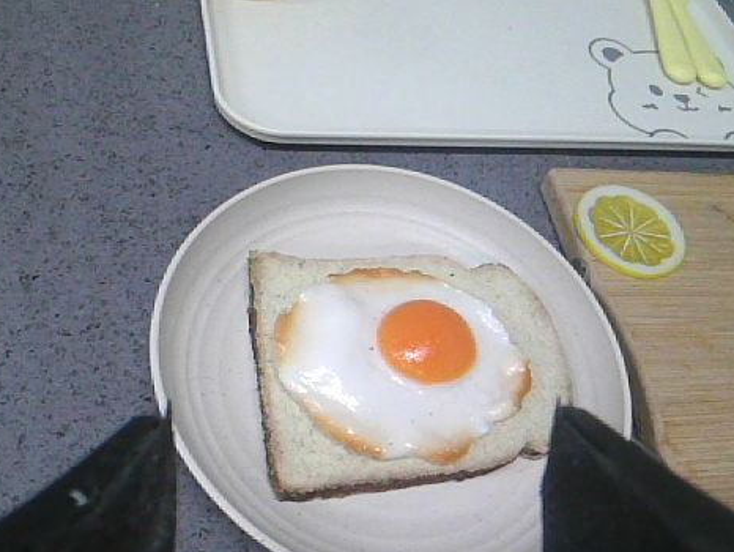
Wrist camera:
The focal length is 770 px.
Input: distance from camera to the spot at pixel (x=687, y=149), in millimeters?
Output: about 478 mm
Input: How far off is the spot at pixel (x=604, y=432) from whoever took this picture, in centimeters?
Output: about 10.0 cm
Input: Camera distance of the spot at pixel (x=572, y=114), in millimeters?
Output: about 478 mm
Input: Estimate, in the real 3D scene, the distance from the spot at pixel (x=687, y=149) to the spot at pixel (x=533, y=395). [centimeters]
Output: about 23.6 cm
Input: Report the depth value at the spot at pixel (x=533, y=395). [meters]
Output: about 0.324 m
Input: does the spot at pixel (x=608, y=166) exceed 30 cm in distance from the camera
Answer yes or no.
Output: yes
